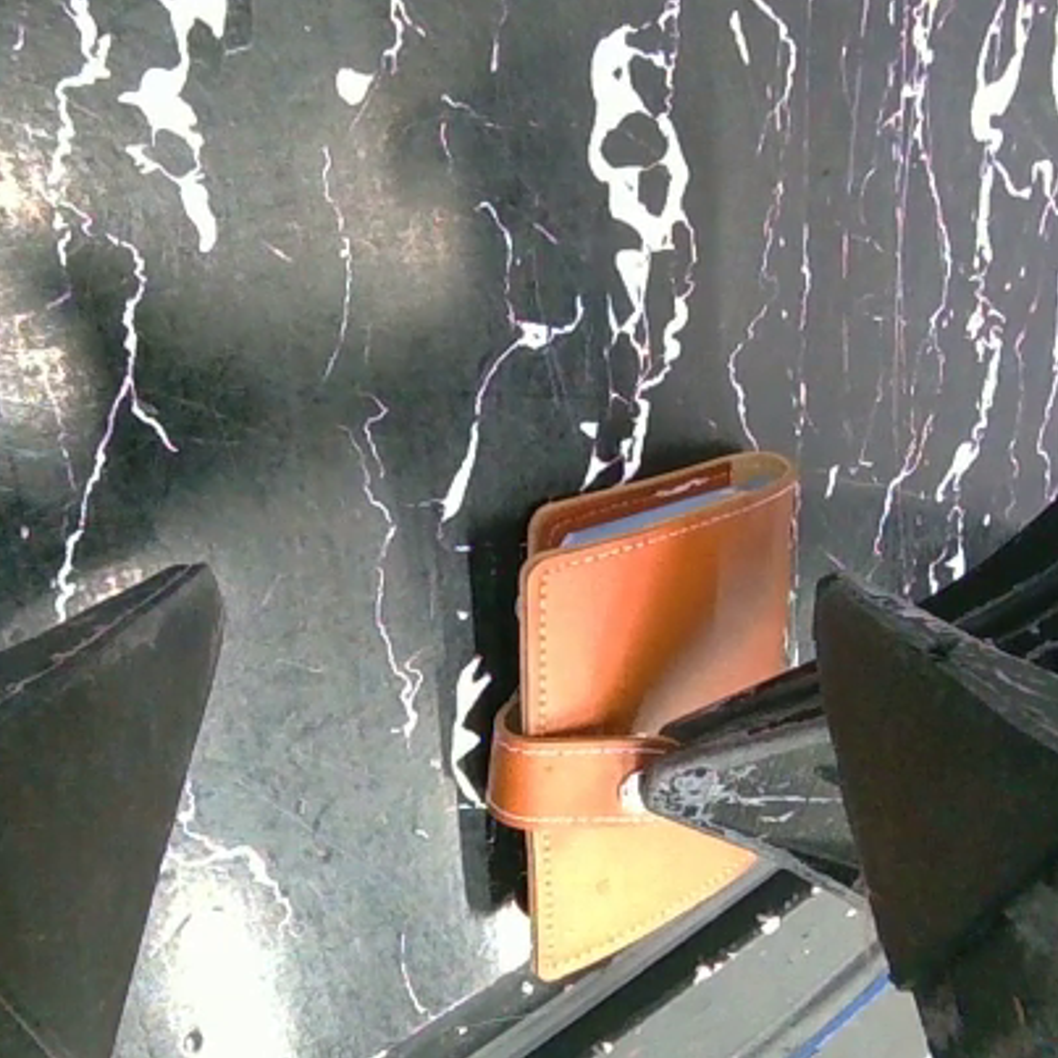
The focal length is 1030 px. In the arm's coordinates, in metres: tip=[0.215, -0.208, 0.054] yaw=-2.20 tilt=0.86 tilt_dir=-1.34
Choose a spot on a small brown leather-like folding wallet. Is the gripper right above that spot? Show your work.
Small brown leather-like folding wallet: pixel (655, 607)
Going straight down, the gripper lands at: (358, 513)
Error right in the picture: about 0.059 m
Error up in the picture: about -0.026 m
Picture right, in the arm's axes = (cos(yaw), sin(yaw)) = (cos(-2.20), sin(-2.20)) = (-0.589, -0.808)
Picture up, in the arm's axes = (-sin(yaw), cos(yaw)) = (0.808, -0.589)
Move = error right * picture right + error up * picture up = 0.059 * (-0.589, -0.808) + (-0.026) * (0.808, -0.589) = (-0.056, -0.032) m
Target = tip + move = (0.215, -0.208) + (-0.056, -0.032) = (0.159, -0.240) m
Distance to move = sqrt((-0.056)^2 + (-0.032)^2) = 0.064 m
Lined up (within 0.02 m)? 0.064 >= 0.02, so no
